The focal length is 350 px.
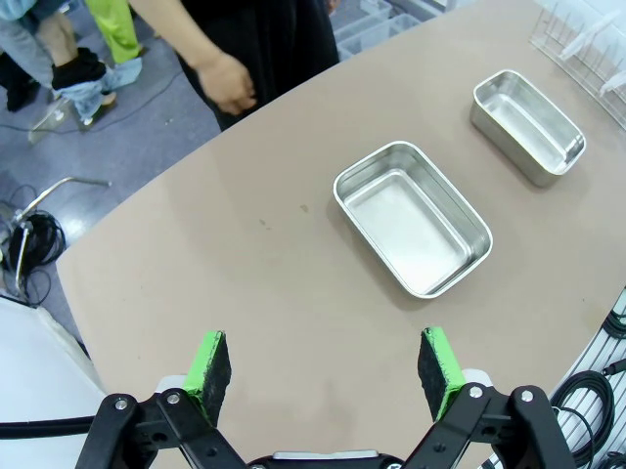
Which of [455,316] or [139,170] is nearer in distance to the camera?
[455,316]

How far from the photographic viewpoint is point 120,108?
1.759 meters

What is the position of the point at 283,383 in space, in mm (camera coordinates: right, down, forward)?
(-35, 169, 392)

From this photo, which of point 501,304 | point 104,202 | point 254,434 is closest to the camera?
point 254,434

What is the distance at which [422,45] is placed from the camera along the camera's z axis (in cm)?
56.6

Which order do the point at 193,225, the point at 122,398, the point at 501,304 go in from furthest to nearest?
the point at 193,225, the point at 501,304, the point at 122,398

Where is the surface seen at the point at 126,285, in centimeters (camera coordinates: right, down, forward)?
(-26.0, 6.5, 44.8)

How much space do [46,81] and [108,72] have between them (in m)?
0.646

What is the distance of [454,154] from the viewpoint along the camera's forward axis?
0.480 m

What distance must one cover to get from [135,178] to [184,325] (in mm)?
1401

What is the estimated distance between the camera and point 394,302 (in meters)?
0.416

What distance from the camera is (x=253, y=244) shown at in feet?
1.491

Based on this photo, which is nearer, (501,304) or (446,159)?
(501,304)

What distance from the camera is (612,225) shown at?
42.2 centimetres

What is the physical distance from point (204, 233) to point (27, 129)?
7.932 ft

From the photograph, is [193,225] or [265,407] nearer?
[265,407]

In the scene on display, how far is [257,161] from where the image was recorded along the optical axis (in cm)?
49.8

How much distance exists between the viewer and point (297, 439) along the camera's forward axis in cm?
36.7

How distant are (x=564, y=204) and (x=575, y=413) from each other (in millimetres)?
359

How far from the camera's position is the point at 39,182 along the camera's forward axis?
1.640 m

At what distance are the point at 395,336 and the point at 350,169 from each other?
0.676 feet

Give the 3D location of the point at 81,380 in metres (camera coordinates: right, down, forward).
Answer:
(-0.819, 0.500, 1.003)

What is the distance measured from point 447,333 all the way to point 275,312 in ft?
0.690
